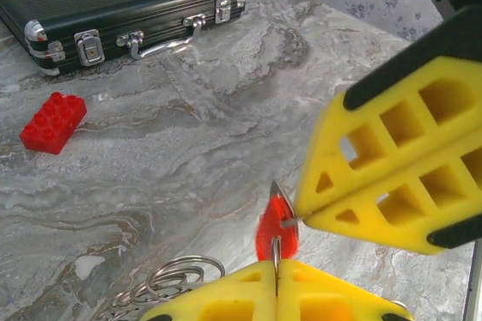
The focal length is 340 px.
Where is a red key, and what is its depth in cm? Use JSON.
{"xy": [277, 210], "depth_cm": 11.0}
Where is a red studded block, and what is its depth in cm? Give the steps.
Position in the image: (56, 120)
Opposite edges: (35, 150), (71, 95)
Size in pixels = √((71 - 35)² + (150 - 95)²) = 66 px
True size ≈ 6.4 cm
Depth = focal length × true size / size in pixels = 340 × 6.4 / 66 = 33.0 cm
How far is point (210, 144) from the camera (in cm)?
36.9
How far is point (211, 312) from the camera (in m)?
0.071
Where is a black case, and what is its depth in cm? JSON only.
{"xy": [81, 7], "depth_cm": 37.0}
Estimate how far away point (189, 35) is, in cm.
47.3
